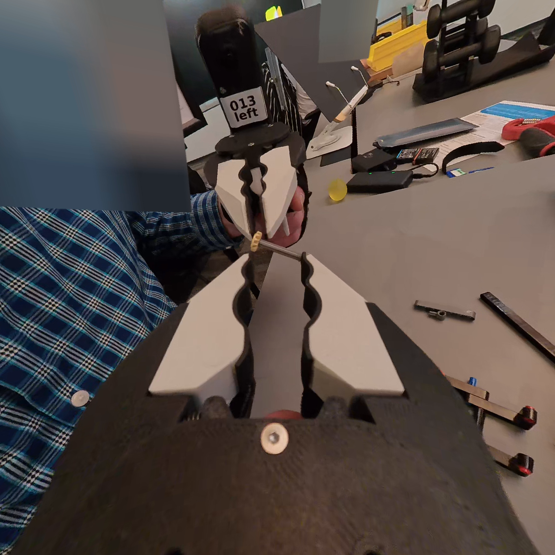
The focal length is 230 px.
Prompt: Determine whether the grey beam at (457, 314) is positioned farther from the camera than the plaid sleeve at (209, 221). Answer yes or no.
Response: No

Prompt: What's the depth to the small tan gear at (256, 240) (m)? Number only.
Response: 0.139

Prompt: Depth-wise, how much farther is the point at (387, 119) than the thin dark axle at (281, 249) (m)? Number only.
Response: 0.661

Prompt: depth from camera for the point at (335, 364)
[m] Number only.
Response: 0.069

